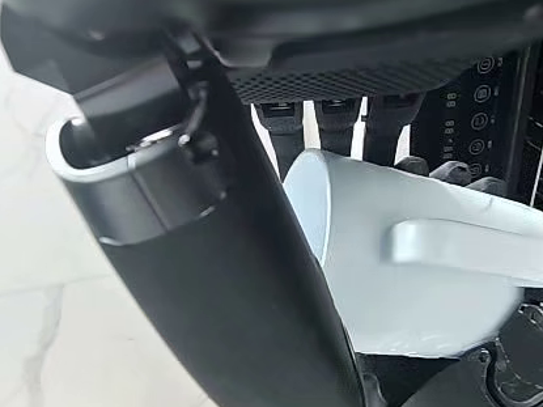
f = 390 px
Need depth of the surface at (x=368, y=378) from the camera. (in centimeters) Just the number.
18.4
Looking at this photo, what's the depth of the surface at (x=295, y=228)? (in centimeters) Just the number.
7.0
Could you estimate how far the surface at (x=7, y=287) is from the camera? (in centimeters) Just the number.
84.8
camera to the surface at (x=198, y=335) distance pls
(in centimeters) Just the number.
6.8
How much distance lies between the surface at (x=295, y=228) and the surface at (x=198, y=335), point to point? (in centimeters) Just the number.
2.5
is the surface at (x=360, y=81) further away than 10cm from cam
no
